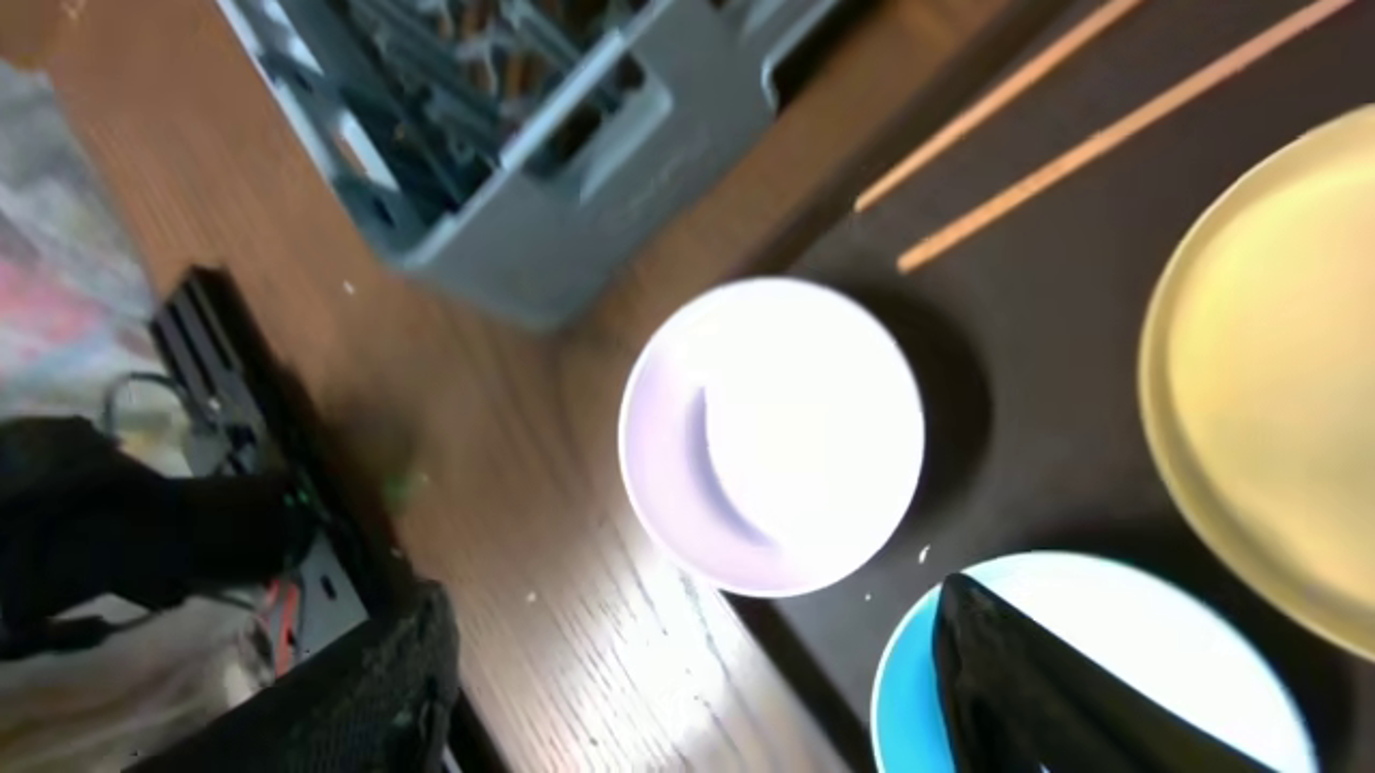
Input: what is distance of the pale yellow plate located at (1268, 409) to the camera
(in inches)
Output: 9.4 in, roughly.
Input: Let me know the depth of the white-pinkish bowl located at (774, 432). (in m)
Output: Around 0.299 m.
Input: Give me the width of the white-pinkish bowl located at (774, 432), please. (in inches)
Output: Around 4.6 in across.
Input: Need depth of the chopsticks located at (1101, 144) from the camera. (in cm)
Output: Its depth is about 27.1 cm.
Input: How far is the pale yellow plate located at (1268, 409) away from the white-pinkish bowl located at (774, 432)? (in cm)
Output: Roughly 17.4 cm.
